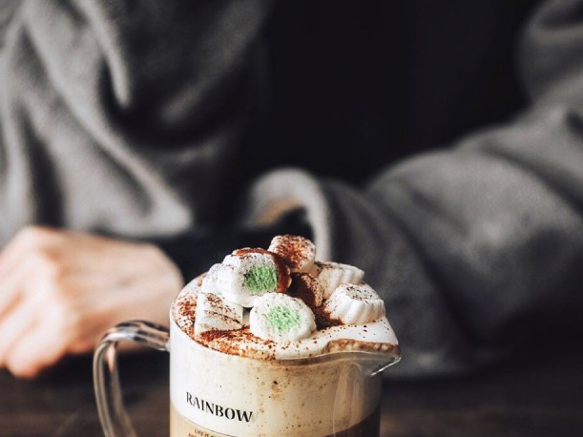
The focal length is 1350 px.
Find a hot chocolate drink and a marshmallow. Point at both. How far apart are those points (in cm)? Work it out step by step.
Hot chocolate drink: at (277, 422), depth ≈ 51.0 cm
Marshmallow: at (250, 276), depth ≈ 51.3 cm
Gap in the image plane ≈ 5.7 cm
Depth gap = 51.3 − 51.0 = 0.3 cm
Straight-line distance = √(gap in the image plane² + depth gap²) = √(5.7² + 0.3²) = 5.7 cm
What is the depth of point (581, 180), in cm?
78.8
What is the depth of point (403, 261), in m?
0.761
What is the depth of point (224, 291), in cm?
51.6
